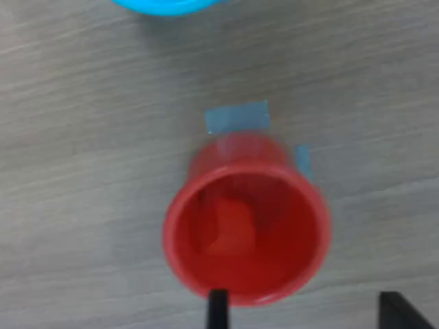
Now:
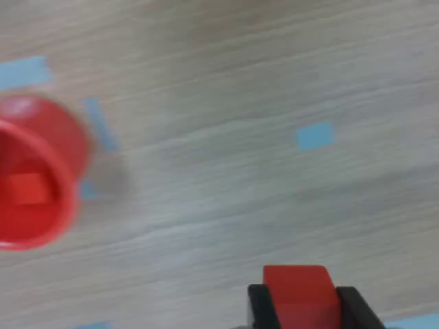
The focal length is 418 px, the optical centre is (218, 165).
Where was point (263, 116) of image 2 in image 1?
out of view
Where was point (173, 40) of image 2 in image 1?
[407, 89]
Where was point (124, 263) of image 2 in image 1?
[295, 318]
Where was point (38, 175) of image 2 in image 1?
[248, 223]
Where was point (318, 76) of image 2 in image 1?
out of view
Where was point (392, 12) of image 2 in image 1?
out of view
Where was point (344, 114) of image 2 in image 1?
out of view
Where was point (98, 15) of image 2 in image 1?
[335, 61]
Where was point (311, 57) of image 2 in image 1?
out of view
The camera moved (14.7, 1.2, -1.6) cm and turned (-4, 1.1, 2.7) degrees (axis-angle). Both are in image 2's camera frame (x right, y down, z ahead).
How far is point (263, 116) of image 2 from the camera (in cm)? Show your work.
Match in image 1: out of view, so can't triangulate
Depth ≈ 31.9 cm
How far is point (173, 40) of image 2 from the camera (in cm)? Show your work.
Match in image 1: (407, 89)
Lens distortion: small
Without the rotation = (407, 89) rotated by (4, -1.1, -2.7) degrees = (396, 50)
Shift in x = 396 − 173 = 223 px
Pixels from centre = 396 − 218 = 178 px
Depth = (focal length × move right − pixels from centre × move ahead) / shift = (418 × 14.7 − 178 × (-1.6)) / 223 = (6144.6 − (-284.8)) / 223 = 6429.4 / 223 = 28.8 cm
